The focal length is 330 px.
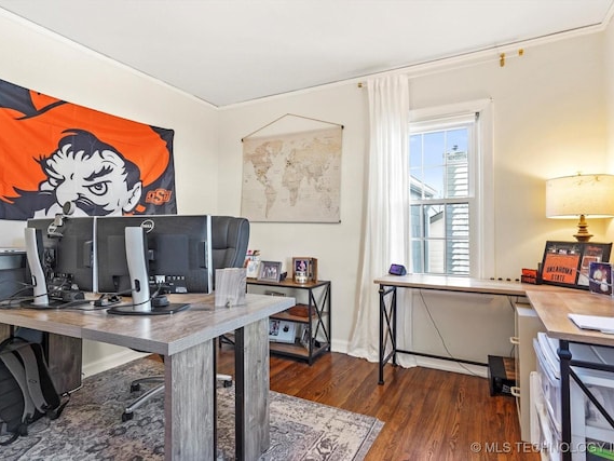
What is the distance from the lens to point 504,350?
2.53m

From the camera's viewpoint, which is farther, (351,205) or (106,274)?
(351,205)

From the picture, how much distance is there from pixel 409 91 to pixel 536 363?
2.30 meters

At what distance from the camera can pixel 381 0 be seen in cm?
208

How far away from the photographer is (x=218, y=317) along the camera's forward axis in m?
1.47

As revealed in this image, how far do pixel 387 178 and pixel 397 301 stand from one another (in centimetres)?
109

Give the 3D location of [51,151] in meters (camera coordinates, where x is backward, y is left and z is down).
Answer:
(-2.52, 1.86, -0.57)

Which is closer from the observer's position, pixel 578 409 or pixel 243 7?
pixel 578 409

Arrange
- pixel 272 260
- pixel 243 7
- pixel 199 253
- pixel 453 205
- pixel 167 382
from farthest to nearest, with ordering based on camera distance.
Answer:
1. pixel 272 260
2. pixel 453 205
3. pixel 243 7
4. pixel 199 253
5. pixel 167 382

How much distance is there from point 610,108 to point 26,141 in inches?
156

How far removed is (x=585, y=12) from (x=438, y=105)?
1.05 m

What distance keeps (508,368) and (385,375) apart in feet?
2.90

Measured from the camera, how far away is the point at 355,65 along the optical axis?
115 inches

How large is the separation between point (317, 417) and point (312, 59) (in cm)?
273

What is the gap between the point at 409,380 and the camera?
2550 millimetres

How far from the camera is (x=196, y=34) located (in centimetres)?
252

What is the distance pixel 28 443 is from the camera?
6.17 ft

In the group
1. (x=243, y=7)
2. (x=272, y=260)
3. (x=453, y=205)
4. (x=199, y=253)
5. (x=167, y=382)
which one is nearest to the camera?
(x=167, y=382)

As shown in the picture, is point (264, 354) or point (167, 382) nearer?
point (167, 382)

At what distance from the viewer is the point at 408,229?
2890 mm

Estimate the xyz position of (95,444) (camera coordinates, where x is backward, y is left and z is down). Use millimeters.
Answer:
(-1857, 1138, 1154)

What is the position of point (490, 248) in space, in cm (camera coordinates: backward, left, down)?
(-258, -146, 15)

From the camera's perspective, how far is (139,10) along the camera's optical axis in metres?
2.26
